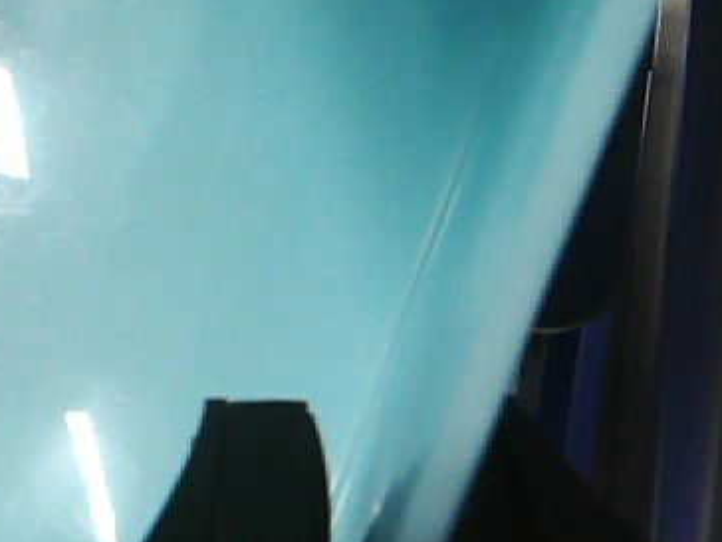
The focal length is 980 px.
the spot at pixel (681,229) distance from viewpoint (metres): 0.35
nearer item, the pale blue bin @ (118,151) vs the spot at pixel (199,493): spot at pixel (199,493)
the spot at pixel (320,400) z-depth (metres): 0.19
